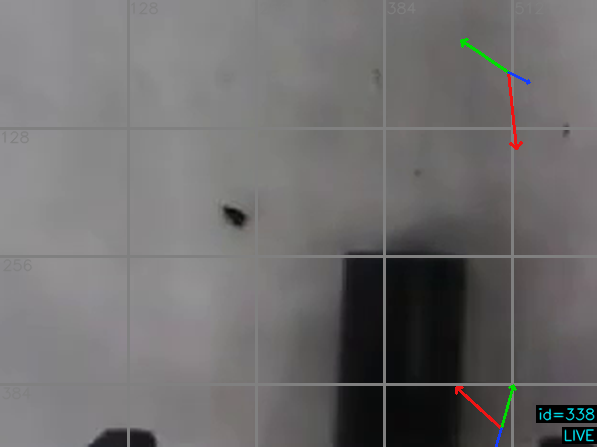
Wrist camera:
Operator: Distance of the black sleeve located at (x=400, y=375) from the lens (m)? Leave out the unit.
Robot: 0.132
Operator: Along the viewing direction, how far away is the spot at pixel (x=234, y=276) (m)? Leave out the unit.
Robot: 0.153
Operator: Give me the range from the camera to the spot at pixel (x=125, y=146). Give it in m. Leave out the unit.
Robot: 0.157
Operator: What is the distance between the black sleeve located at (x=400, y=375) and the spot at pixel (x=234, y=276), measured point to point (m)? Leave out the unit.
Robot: 0.035
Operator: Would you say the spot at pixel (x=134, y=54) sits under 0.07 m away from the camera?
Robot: no
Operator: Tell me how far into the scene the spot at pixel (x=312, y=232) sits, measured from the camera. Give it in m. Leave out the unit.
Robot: 0.150
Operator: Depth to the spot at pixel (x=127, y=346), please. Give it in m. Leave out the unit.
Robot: 0.156
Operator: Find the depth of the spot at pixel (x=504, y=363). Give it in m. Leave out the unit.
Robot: 0.143
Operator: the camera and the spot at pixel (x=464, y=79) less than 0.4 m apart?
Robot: yes
